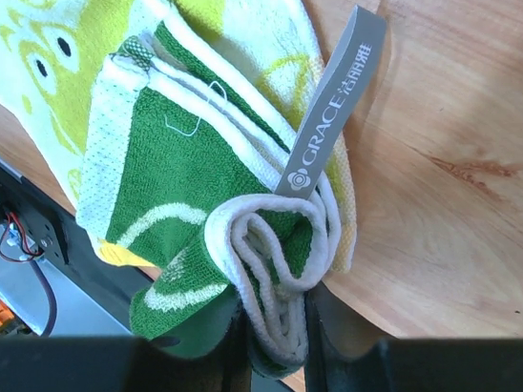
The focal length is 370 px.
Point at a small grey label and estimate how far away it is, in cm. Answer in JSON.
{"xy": [354, 61], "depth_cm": 10.5}
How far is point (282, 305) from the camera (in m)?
0.125
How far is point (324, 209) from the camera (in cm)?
13.0
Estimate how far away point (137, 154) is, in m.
0.166
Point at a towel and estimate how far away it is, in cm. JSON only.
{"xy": [51, 42], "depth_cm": 19.0}
